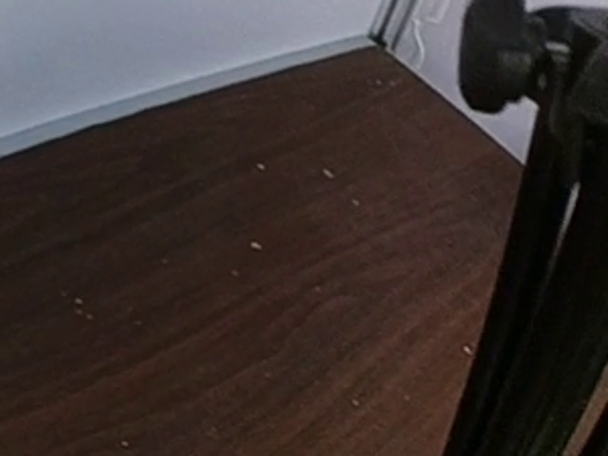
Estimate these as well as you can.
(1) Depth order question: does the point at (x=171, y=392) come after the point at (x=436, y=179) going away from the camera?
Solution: No
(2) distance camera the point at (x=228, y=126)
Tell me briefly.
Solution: 0.576 m.
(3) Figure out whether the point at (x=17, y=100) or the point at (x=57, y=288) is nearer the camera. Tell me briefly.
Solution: Looks like the point at (x=57, y=288).
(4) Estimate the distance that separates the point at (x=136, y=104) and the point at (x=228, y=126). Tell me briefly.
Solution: It comes to 0.080 m.
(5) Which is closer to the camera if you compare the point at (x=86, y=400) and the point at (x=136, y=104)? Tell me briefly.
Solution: It's the point at (x=86, y=400).
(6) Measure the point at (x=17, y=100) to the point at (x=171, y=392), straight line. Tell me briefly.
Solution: Around 0.261 m.
